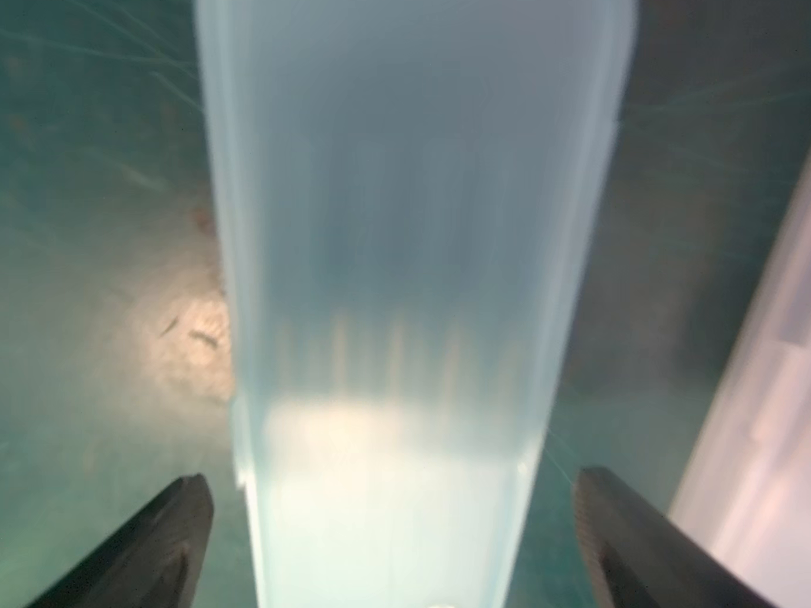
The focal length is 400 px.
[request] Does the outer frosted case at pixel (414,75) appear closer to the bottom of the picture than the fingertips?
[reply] nope
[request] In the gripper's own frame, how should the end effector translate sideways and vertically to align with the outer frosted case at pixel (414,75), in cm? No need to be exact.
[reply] 1 centimeter right / 9 centimeters up
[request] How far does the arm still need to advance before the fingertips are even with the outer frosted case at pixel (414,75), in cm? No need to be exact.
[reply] 3 centimeters
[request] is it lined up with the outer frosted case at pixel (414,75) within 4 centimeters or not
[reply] nope
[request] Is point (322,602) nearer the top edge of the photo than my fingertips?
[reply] nope
